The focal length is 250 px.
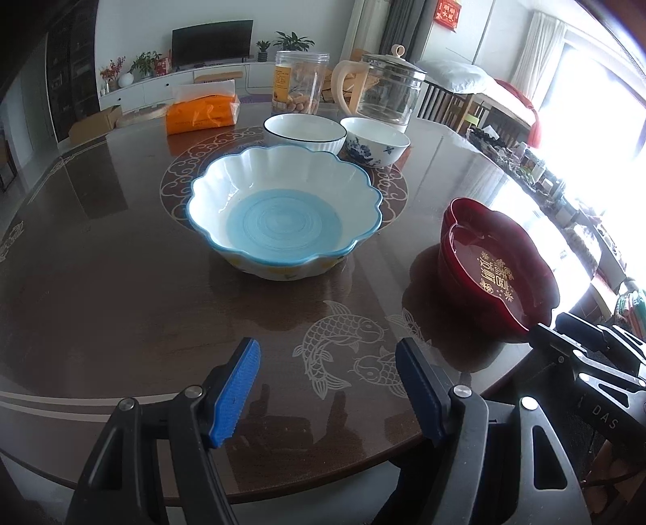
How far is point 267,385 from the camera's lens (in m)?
0.160

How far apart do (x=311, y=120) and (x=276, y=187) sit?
5.83 inches

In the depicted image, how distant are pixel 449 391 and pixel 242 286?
176mm

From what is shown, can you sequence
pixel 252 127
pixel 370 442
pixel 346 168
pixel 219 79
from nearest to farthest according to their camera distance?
pixel 370 442
pixel 346 168
pixel 252 127
pixel 219 79

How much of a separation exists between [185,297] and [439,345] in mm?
226

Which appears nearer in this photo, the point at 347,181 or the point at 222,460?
the point at 222,460

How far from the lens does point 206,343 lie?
0.168 m

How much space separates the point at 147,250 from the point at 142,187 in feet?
0.442

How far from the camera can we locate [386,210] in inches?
11.79

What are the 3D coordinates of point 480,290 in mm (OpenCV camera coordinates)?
(128, 11, 179)

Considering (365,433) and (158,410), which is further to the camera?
(365,433)

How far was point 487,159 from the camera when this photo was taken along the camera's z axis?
60.2 cm

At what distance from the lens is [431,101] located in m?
1.772

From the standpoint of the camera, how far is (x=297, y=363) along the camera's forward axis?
17.4cm

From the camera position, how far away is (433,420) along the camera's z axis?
0.220ft

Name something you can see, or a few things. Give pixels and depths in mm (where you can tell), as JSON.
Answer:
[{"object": "glass kettle", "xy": [388, 91]}, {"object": "blue-flowered white bowl", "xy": [376, 141]}, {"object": "orange tissue pack", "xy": [202, 113], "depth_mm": 351}, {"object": "round brown table", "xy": [121, 283], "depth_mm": 177}, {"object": "clear plastic jar", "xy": [297, 83]}]

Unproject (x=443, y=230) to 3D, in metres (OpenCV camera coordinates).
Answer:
(0.127, -0.051, 0.245)

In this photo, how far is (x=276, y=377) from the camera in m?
0.165
